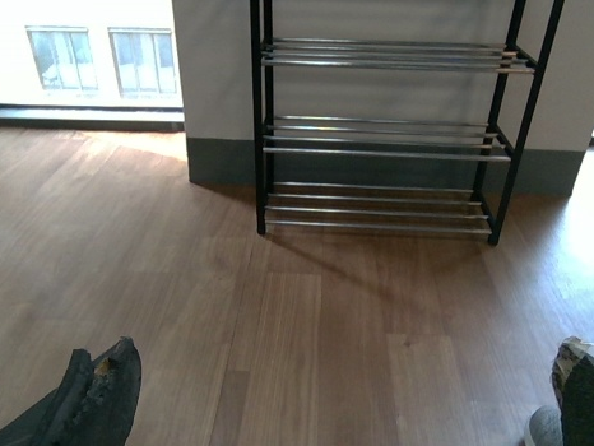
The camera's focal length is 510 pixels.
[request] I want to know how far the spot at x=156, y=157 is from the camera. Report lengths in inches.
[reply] 56.9 in
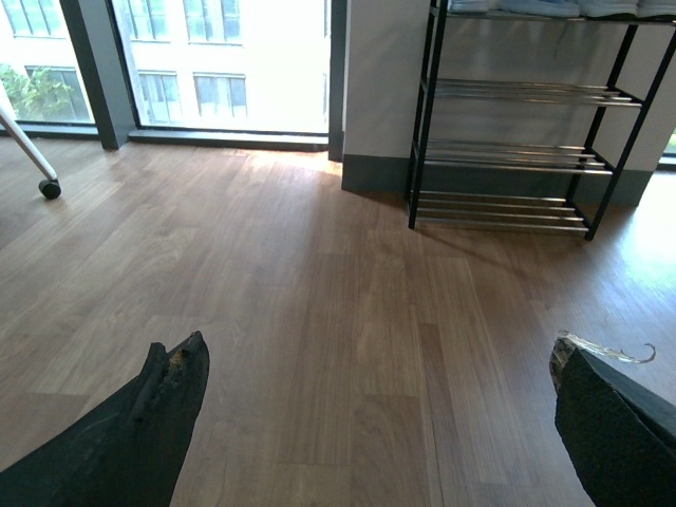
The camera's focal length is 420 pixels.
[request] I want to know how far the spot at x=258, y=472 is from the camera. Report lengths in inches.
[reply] 24.2 in
